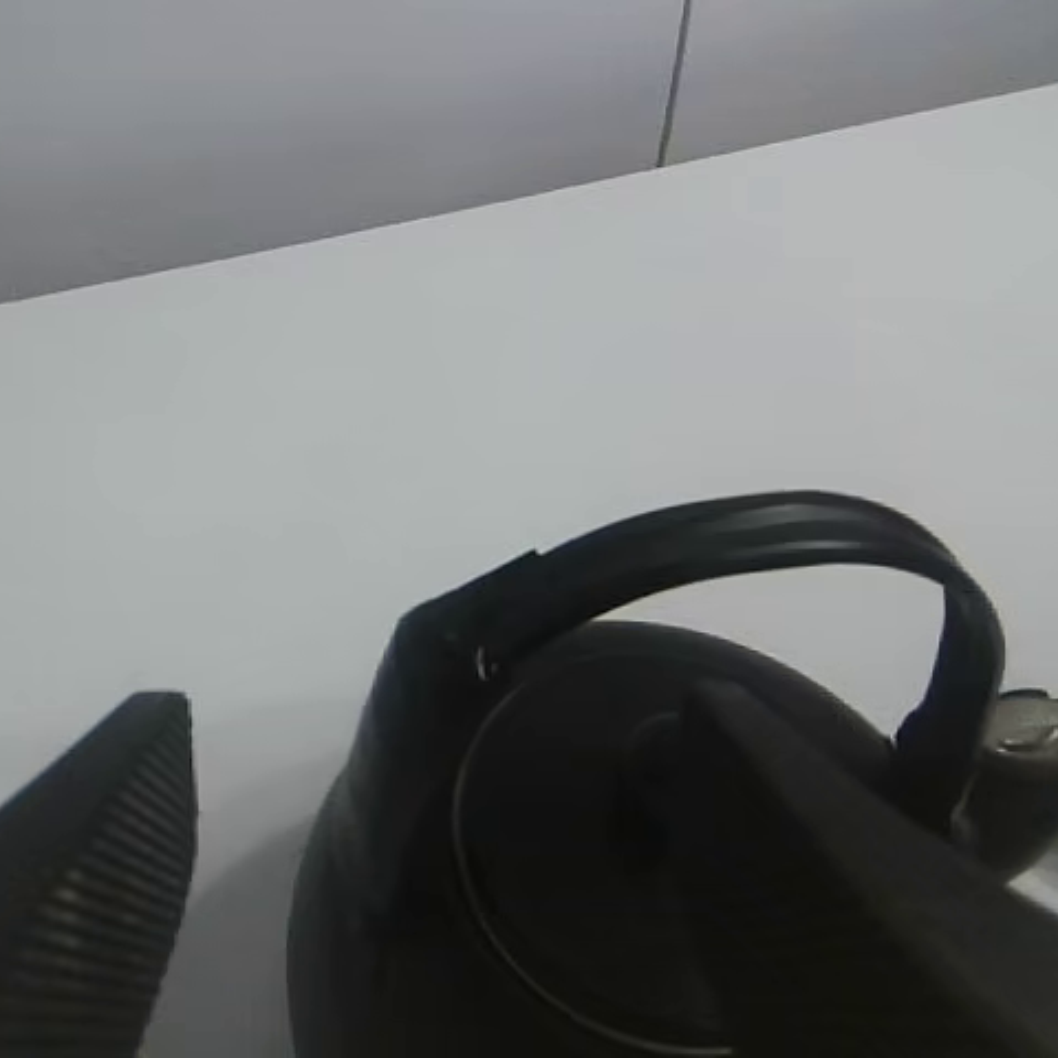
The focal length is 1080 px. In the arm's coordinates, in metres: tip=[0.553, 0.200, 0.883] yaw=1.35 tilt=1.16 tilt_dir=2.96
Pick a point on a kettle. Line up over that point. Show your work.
Kettle: pixel (499, 904)
Going straight down, the gripper lands at: (456, 1031)
Offset right in the picture ~ 0.008 m
Offset up in the picture ~ 0.018 m
Picture right, in the arm's axes = (cos(yaw), sin(yaw)) = (cos(1.35), sin(1.35)) = (0.219, 0.976)
Picture up, in the arm's axes = (-sin(yaw), cos(yaw)) = (-0.976, 0.219)
Move = offset right * picture right + offset up * picture up = 0.008 * (0.219, 0.976) + 0.018 * (-0.976, 0.219) = (-0.016, 0.012) m
Target = tip + move = (0.553, 0.200) + (-0.016, 0.012) = (0.537, 0.212) m
Length of the move = sqrt((-0.016)**2 + 0.012**2) = 0.02000 m
Lined up already (within 0.02 m)? 0.02000 >= 0.02, so no
